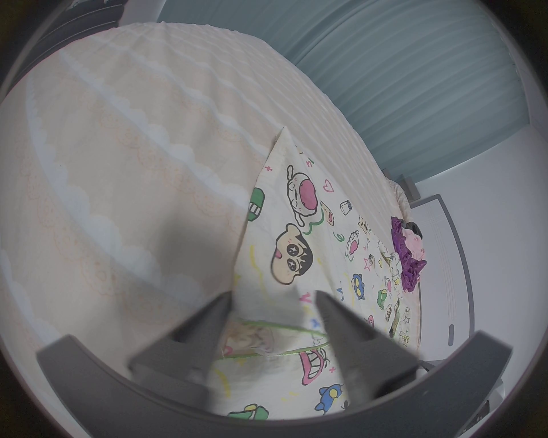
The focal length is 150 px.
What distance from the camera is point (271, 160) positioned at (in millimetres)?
157

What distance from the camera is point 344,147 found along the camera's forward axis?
16.80 inches

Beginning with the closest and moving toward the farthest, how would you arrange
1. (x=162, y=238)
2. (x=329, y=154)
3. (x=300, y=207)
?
1. (x=162, y=238)
2. (x=300, y=207)
3. (x=329, y=154)

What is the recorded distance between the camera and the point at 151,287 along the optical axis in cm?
6.4

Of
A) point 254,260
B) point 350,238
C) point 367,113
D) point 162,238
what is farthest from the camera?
point 367,113

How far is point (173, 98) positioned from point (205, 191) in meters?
0.116

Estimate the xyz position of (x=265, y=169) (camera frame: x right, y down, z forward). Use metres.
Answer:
(-0.008, -0.051, 0.148)

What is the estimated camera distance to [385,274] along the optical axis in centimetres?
28.9

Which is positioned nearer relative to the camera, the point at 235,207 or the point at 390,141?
the point at 235,207

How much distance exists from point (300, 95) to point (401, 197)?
3.944ft

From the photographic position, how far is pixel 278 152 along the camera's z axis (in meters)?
0.167

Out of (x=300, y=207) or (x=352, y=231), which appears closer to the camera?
(x=300, y=207)

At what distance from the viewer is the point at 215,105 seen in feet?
0.461

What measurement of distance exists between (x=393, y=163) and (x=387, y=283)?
1.593 metres

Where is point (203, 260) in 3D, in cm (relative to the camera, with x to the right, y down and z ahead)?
(-4.5, 2.7, 8.8)

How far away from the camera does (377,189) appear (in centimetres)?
57.4

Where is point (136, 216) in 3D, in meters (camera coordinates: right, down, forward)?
(-0.083, -0.001, 0.070)

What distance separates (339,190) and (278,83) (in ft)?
1.060

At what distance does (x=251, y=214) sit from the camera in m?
0.119

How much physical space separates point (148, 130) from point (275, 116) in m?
0.189

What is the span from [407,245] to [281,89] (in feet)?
2.452

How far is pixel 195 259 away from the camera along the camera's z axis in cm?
8.6

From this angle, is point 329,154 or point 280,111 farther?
point 329,154
